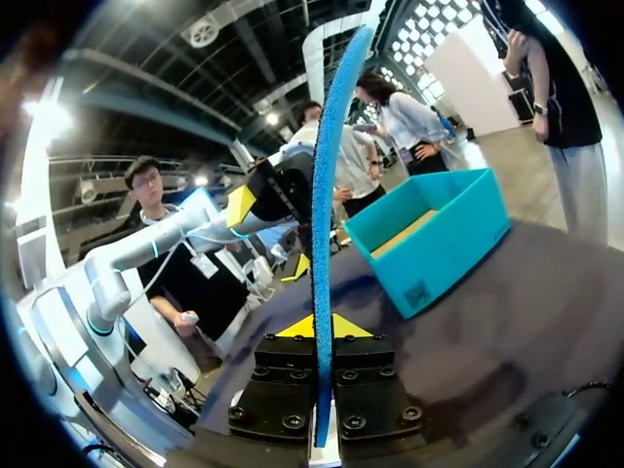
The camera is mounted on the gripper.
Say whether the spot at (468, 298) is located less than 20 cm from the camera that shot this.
No.
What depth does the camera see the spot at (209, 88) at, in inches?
Maybe 139.5 in.
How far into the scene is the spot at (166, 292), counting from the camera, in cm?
Roughly 69.0 cm from the viewpoint.
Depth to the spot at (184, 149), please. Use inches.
I'd say 195.2 in.
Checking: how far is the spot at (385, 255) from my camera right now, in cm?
It's about 29.7 cm away.
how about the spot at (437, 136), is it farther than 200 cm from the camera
No.
